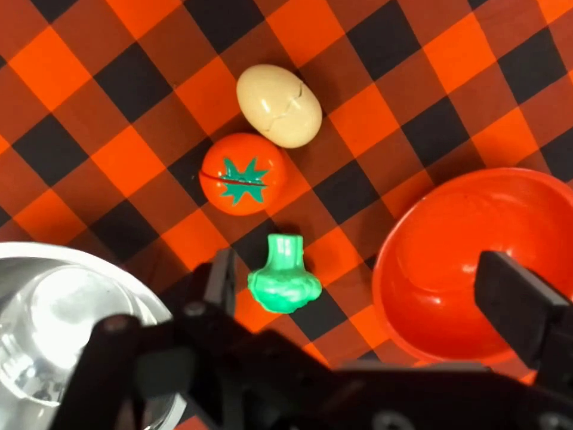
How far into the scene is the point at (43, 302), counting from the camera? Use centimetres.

34.2cm

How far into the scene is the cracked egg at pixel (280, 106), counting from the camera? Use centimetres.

28.4cm

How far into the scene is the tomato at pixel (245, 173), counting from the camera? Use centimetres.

28.9cm

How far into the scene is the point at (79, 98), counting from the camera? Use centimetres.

30.4cm

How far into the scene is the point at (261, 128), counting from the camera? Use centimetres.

29.3cm

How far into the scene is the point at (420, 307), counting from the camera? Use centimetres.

36.3cm

